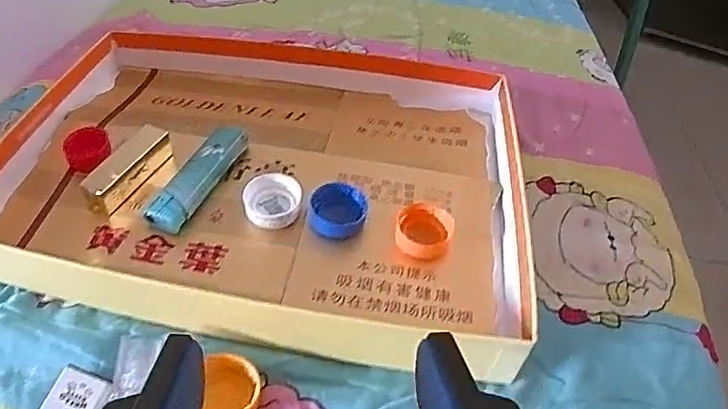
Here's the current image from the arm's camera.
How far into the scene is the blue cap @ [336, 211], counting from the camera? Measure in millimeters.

309

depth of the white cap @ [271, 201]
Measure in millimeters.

315

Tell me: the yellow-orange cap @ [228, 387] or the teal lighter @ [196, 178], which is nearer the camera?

yellow-orange cap

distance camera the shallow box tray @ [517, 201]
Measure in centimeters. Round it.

29

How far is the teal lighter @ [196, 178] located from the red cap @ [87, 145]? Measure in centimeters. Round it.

8

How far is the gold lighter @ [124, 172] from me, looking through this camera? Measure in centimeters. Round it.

31

